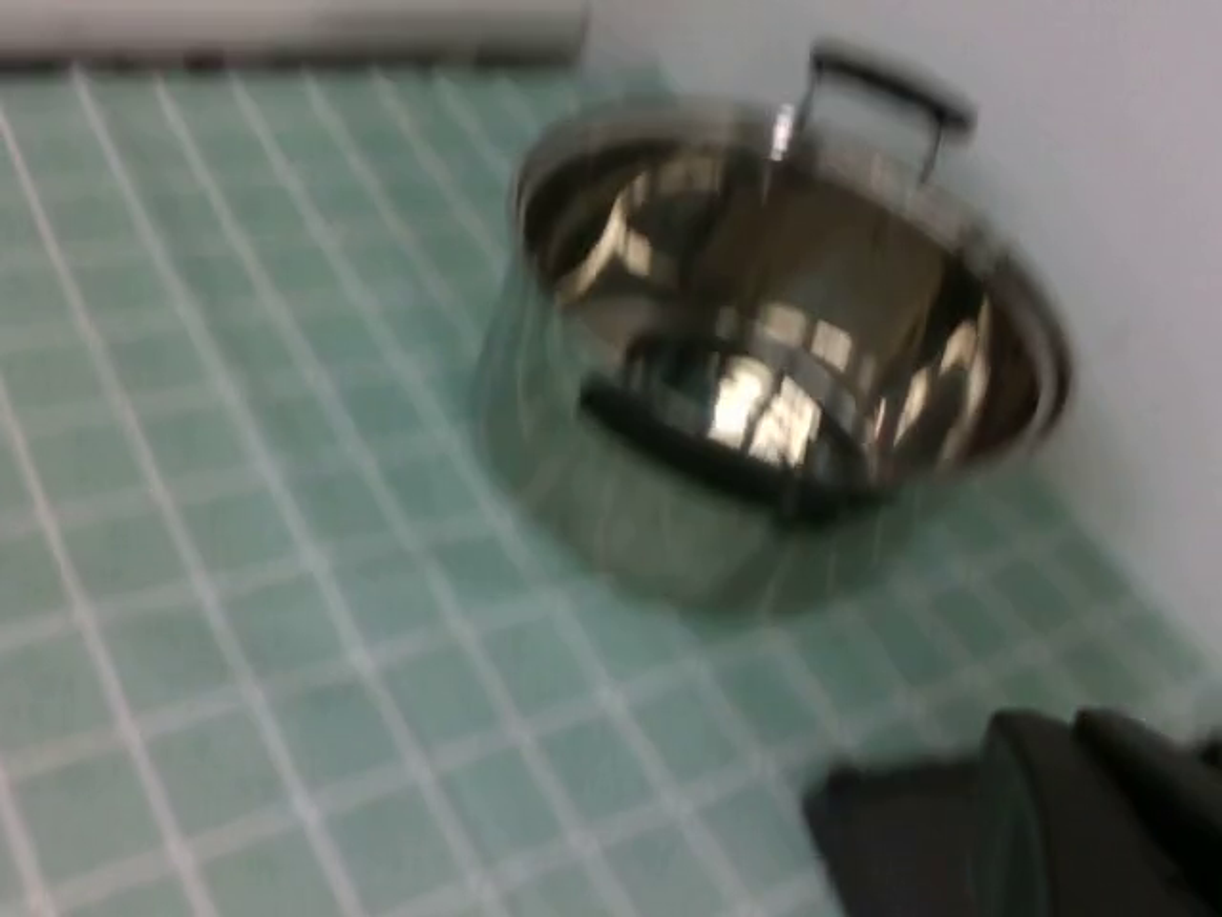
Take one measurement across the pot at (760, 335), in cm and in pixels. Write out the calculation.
True size ≈ 24.6 cm
Edge pixels: (482, 438), (999, 239)
Size in pixels = √((999 - 482)² + (438 - 239)²) = 554 px
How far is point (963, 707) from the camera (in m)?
0.496
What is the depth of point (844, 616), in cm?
51.1
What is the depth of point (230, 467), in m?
0.468
